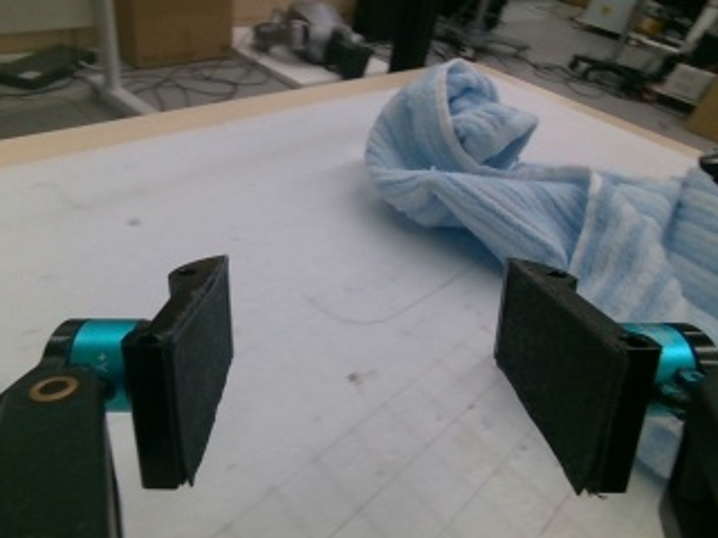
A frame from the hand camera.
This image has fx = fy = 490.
The spot at pixel (182,409) is at a depth of 7.2cm.
The depth of the spot at pixel (548,346) is 8.9cm.
distance from the spot at pixel (548,346) to the spot at pixel (308,431) is roughly 12.5cm
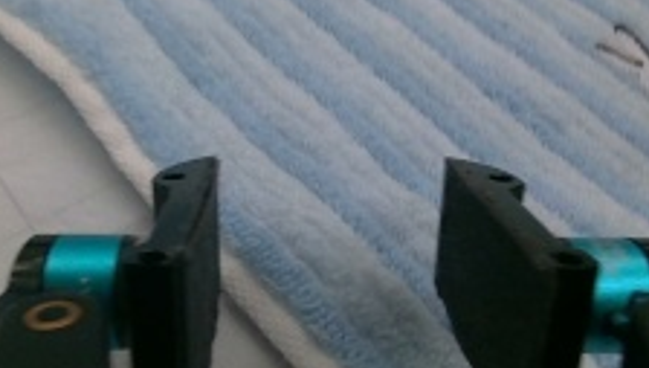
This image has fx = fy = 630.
The spot at pixel (438,366) is at a depth of 11.7cm.
The depth of the spot at pixel (181,210) is 8.0cm.
distance from the spot at pixel (534,334) to the spot at pixel (438,366) is roughly 4.5cm
